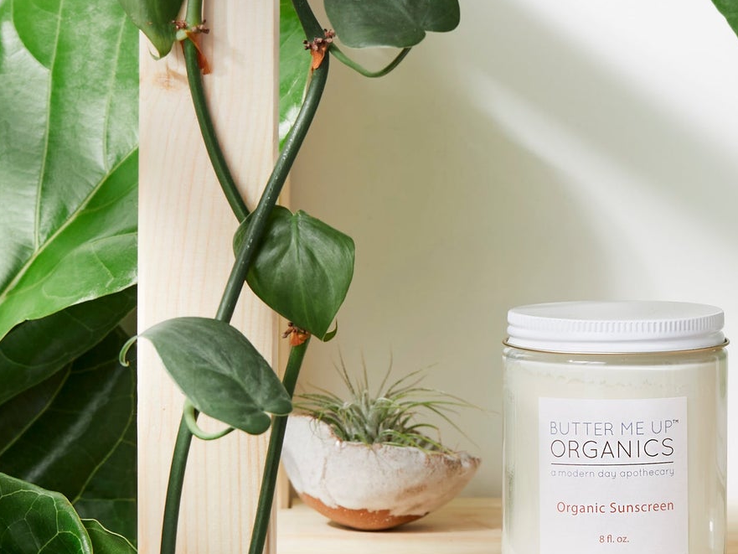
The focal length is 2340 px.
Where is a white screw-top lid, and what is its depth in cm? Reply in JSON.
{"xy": [615, 327], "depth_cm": 75.2}
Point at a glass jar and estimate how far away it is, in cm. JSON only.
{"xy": [615, 449], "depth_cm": 75.2}
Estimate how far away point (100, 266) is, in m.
0.817
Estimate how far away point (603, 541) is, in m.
0.757
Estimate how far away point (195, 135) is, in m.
0.741
